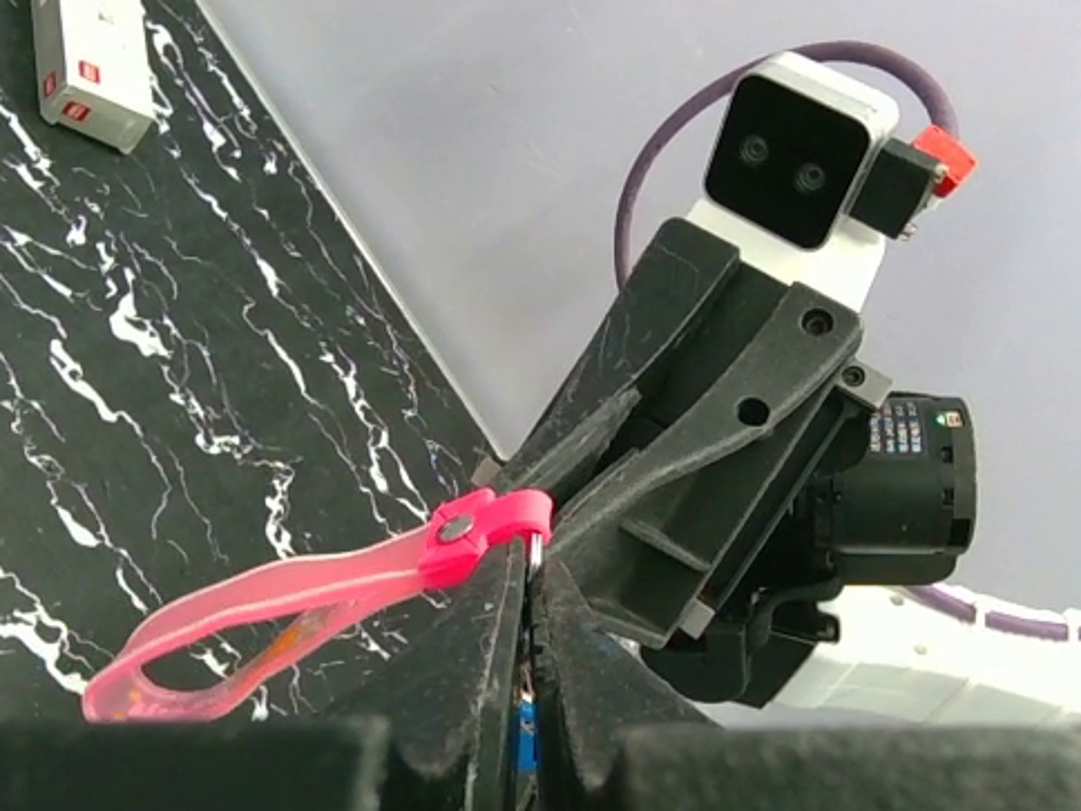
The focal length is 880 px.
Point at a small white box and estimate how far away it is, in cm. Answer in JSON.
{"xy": [92, 63], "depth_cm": 51.0}
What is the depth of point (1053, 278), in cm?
59.5
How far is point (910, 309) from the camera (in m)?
0.635
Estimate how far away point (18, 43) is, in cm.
51.6
